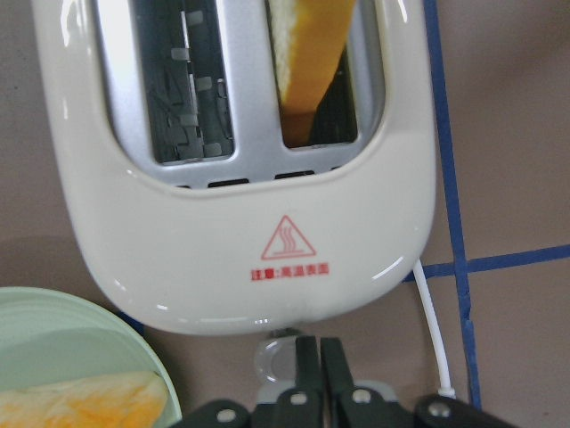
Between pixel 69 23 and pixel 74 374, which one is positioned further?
pixel 74 374

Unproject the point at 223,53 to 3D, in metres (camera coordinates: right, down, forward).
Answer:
(-0.022, -0.052, 0.136)

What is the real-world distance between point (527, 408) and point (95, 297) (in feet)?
1.089

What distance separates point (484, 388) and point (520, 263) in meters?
0.099

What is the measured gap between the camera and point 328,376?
0.128 metres

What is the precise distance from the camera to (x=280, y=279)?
13.2 centimetres

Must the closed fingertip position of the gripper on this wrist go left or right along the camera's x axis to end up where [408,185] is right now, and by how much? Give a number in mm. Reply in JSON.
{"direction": "right", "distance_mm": 29}

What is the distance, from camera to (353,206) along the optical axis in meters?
0.136

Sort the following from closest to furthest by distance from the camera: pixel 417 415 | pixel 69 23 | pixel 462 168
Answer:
pixel 417 415 < pixel 69 23 < pixel 462 168

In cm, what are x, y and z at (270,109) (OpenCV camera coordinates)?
(-0.7, -3.4, 13.7)

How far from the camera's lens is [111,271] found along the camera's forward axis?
129 mm

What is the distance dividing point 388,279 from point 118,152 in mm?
97

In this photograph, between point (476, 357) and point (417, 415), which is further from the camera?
point (476, 357)

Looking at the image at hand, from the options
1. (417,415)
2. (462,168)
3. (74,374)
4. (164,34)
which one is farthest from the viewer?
(462,168)

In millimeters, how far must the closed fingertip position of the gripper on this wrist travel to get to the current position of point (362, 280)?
45

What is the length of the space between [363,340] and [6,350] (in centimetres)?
24.0

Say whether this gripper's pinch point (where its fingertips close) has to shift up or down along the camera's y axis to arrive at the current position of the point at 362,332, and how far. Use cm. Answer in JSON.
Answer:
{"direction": "down", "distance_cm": 2.8}

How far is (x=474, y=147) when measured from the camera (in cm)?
31.0

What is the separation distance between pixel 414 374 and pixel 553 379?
0.115 meters

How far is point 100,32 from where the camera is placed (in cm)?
12.8

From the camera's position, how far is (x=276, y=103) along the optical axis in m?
0.137

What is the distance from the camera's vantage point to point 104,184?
0.127 meters

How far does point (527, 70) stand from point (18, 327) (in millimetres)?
406

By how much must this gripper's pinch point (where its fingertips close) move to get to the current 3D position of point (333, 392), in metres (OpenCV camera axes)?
(0.002, -0.007, -0.039)

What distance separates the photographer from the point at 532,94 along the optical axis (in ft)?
1.037

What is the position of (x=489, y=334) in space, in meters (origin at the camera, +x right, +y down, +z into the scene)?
(0.152, 0.094, 0.313)

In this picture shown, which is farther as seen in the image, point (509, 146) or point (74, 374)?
point (509, 146)
